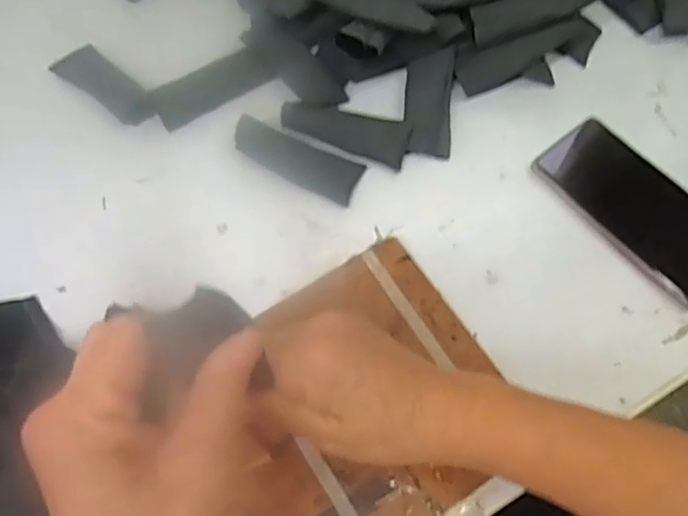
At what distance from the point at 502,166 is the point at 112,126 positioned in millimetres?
334

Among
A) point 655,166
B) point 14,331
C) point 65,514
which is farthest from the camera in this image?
point 655,166

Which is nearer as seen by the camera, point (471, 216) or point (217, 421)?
point (217, 421)

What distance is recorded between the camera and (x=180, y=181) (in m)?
0.511

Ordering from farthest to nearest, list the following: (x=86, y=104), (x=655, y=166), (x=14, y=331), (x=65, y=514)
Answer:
(x=86, y=104), (x=655, y=166), (x=14, y=331), (x=65, y=514)

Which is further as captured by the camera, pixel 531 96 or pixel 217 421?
pixel 531 96

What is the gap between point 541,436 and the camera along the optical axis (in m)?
0.286

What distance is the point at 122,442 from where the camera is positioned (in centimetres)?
19.4

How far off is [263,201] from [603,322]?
27.4 cm

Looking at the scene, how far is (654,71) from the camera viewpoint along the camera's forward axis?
1.763 ft

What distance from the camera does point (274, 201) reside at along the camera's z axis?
19.54 inches

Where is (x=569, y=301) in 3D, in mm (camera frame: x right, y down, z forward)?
(169, 33, 461)

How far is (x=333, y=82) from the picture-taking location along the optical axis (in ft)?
1.757

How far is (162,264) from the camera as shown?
480 mm

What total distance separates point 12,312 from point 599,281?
42.9cm

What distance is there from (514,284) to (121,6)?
458 mm

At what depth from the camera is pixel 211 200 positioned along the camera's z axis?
50.0cm

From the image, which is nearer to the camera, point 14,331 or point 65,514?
point 65,514

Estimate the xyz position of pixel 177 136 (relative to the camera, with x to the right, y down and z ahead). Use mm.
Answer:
(-141, -102, 529)

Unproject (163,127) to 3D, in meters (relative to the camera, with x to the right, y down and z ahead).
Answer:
(-0.154, -0.111, 0.535)

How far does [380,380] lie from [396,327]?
0.165m

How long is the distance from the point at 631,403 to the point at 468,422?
19.8 cm

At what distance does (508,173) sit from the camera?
501mm
